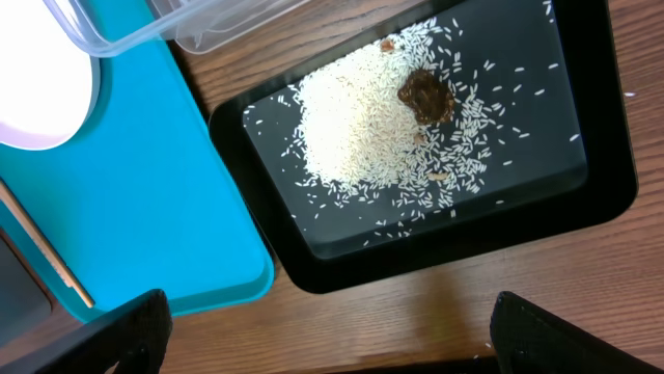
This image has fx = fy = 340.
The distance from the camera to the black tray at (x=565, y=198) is 0.269 m.
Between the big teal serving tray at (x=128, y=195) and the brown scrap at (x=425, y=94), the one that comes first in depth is the brown scrap.
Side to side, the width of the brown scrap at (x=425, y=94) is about 0.030 m.
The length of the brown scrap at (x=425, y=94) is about 0.045 m.
